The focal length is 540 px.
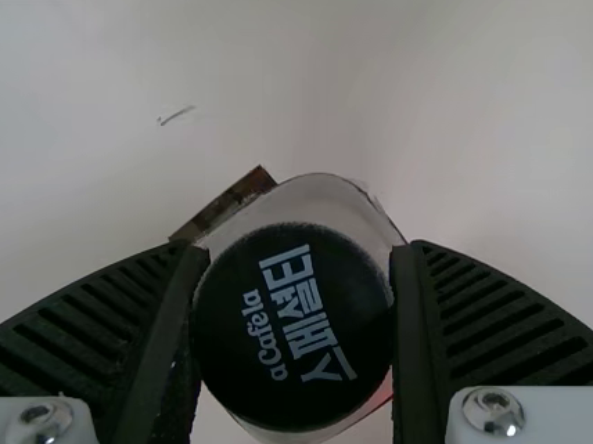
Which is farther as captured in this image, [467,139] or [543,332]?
[467,139]

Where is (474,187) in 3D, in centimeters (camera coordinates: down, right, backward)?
(-2.1, 11.0, -32.5)

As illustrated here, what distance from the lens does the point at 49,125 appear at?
0.336 meters

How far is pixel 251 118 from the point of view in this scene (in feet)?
1.097

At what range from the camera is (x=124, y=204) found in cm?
32.7

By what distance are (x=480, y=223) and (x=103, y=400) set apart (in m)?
0.279

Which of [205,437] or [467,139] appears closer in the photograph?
[205,437]

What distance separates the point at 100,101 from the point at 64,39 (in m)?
0.048

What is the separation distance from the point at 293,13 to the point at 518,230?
0.650 ft

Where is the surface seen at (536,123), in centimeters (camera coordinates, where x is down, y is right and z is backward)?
(-6.2, 15.3, -33.1)

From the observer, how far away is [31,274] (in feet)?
1.056

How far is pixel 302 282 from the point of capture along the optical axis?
10.4 cm

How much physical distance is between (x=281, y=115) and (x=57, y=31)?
15.1cm

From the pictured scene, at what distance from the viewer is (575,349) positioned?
0.085 meters

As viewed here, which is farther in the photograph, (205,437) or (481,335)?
(205,437)

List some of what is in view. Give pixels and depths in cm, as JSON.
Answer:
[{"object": "bottle", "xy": [294, 325], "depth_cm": 10.5}]

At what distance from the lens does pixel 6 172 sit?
0.332 m

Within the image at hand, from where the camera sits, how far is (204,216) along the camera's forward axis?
0.325 metres
